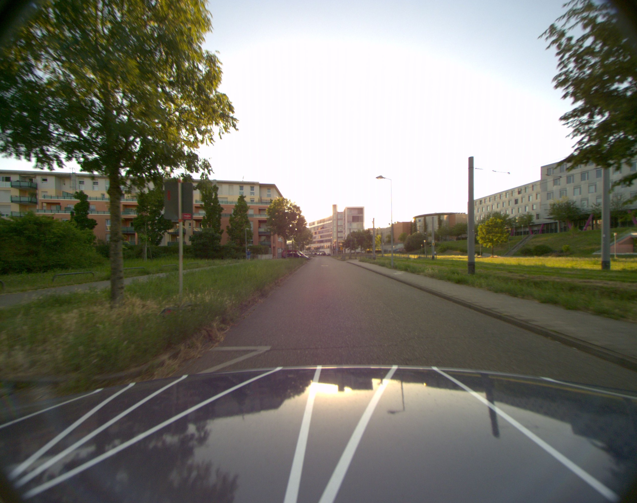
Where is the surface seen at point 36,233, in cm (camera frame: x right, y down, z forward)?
(-1629, -119, 1285)

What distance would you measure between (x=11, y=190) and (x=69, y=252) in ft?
166

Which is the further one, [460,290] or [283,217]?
[283,217]

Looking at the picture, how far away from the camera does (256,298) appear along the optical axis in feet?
24.7

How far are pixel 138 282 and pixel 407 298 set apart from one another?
10.1 metres

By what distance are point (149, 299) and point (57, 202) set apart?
57114mm

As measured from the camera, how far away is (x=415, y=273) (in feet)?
45.9

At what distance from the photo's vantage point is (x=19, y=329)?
3.99 meters

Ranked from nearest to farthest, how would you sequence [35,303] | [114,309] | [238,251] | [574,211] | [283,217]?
[114,309] < [35,303] < [283,217] < [238,251] < [574,211]

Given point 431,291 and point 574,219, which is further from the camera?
point 574,219

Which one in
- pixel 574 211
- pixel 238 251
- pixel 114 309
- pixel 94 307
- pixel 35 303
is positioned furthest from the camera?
pixel 574 211

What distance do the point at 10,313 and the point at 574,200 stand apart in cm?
9905

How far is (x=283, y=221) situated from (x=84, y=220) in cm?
3525

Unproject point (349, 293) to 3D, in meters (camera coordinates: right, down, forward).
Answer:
(1.16, 1.54, 8.82)

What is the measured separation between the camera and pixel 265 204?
1915 inches

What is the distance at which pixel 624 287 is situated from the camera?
7597 millimetres

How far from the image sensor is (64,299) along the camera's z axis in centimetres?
703

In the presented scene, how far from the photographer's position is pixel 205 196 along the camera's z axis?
275 inches

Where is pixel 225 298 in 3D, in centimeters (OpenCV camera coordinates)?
(-258, 122, 611)

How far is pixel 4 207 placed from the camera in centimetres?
4225

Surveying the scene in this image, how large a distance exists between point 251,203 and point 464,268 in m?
42.4

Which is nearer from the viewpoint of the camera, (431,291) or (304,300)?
(304,300)

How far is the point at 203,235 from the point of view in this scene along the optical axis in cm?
3151
